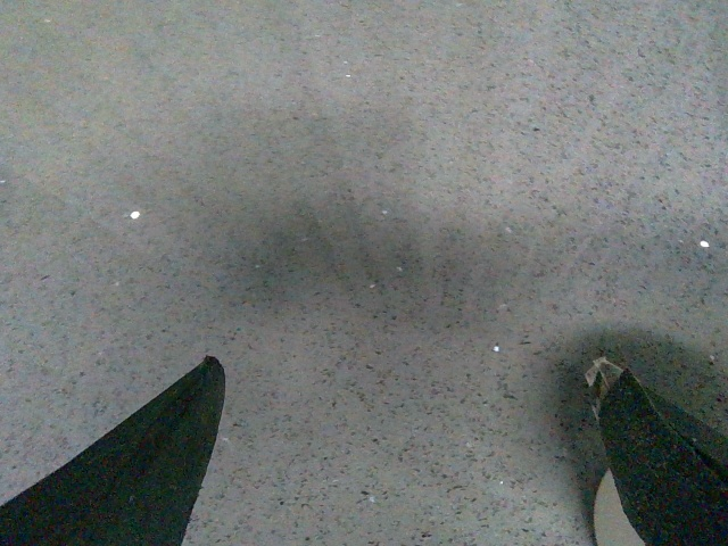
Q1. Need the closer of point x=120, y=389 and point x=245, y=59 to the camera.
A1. Point x=120, y=389 is closest.

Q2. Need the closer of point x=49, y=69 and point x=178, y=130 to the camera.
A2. Point x=178, y=130 is closest.

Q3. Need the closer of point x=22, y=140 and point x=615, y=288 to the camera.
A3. Point x=615, y=288 is closest.

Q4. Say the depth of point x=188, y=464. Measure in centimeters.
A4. 8.4 cm.

